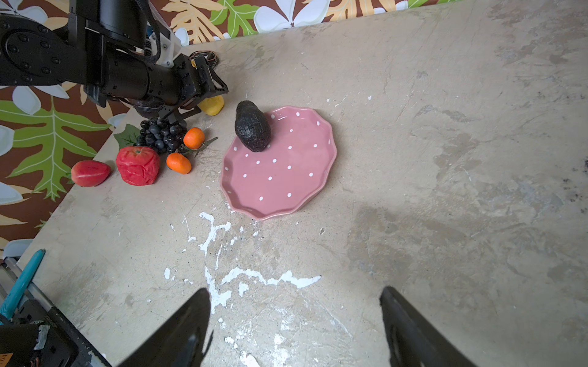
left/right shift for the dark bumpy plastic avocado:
Left: 6.0 centimeters
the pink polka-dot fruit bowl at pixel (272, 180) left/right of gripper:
Left
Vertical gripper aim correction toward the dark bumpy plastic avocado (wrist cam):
Up
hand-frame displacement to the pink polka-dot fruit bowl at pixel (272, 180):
Left: 2.9 centimeters, down: 5.6 centimeters, forward: 23.1 centimeters
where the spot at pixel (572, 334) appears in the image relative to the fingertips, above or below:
Below
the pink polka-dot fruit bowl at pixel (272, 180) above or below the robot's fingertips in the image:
Above
